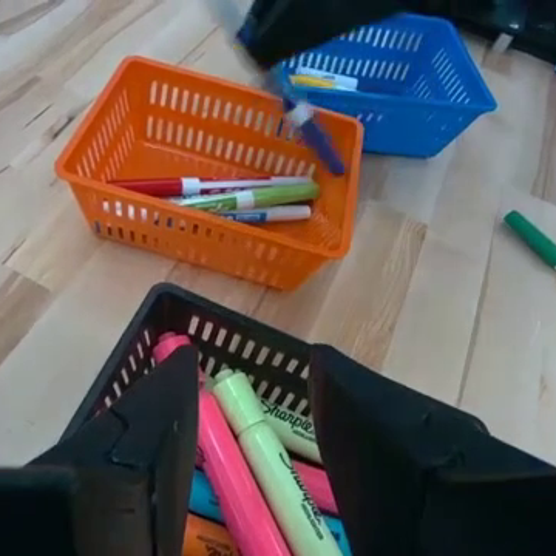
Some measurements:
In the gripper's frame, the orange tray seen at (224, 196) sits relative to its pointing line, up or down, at 0.1cm up.
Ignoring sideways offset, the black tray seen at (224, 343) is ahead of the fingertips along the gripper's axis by 10.8cm.
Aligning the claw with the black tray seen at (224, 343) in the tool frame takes 0.5cm left and 4.8cm down.
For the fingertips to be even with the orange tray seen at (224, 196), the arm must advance 20.5cm.
